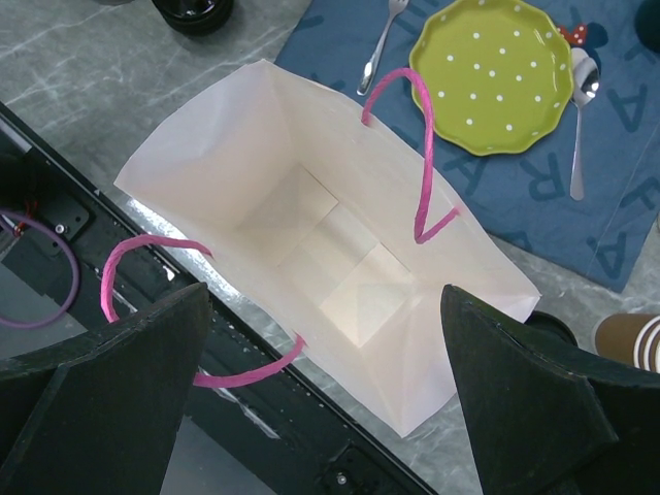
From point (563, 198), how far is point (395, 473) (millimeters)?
389

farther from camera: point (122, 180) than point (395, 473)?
No.

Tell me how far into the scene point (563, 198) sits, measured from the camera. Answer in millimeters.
491

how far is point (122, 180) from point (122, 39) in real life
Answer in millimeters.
389

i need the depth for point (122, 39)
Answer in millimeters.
501

